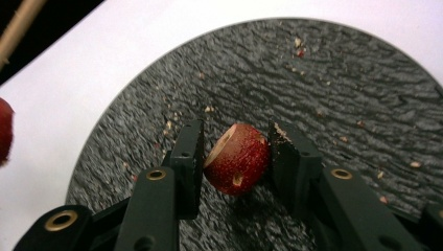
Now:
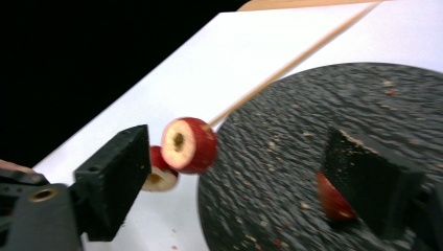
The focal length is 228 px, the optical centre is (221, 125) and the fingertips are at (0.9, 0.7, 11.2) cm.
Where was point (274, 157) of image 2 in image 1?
[170, 140]
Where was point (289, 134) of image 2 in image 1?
[190, 110]
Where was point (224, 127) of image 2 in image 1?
[114, 105]
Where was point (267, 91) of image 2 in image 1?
[170, 58]
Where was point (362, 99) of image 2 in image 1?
[271, 63]
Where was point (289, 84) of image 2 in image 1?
[195, 48]
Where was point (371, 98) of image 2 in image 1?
[281, 61]
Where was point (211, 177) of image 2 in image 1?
[89, 172]
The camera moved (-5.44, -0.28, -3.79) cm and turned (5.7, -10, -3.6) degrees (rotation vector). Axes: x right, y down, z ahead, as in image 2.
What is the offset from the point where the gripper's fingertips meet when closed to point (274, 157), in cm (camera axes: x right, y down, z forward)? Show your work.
Same point in image 1: (170, 140)
Lens distortion: small
With the camera's turn undone = (170, 140) rotated by (-5.7, 10, 3.6) degrees = (209, 160)
Shift in x = 209 − 274 = -65 px
Pixels from centre = 209 − 221 = -12 px
Depth = (focal length × move right − pixels from centre × move ahead) ÷ shift = (228 × (-5.44) − (-12) × (-3.79)) ÷ (-65) = (-1240.32 − 45.48) ÷ (-65) = -1285.8 ÷ (-65) = 19.8 cm
Right of the camera = (x − centre x) × depth ÷ focal length = (274 − 221) × 19.8 ÷ 228 = 4.6 cm
Down from the camera = (y − centre y) × depth ÷ focal length = (157 − 125) × 19.8 ÷ 228 = 2.8 cm
From the fingertips = (right, down, depth) − fingertips = (4.6, 2.8, 19.8) − (0.9, 0.7, 11.2) = (3.7, 2.1, 8.6) cm
Between the fingers? no
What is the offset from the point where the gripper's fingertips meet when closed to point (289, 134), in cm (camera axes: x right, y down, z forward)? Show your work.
Same point in image 1: (190, 110)
Lens distortion: small
With the camera's turn undone = (190, 110) rotated by (-5.7, 10, 3.6) degrees = (230, 132)
Shift in x = 230 − 289 = -59 px
Pixels from centre = 230 − 221 = 9 px
Depth = (focal length × move right − pixels from centre × move ahead) ÷ shift = (228 × (-5.44) − 9 × (-3.79)) ÷ (-59) = (-1240.32 − (-34.11)) ÷ (-59) = -1206.21 ÷ (-59) = 20.4 cm
Right of the camera = (x − centre x) × depth ÷ focal length = (289 − 221) × 20.4 ÷ 228 = 6.1 cm
Down from the camera = (y − centre y) × depth ÷ focal length = (134 − 125) × 20.4 ÷ 228 = 0.8 cm
From the fingertips = (right, down, depth) − fingertips = (6.1, 0.8, 20.4) − (0.9, 0.7, 11.2) = (5.2, 0.1, 9.2) cm
Between the fingers? no
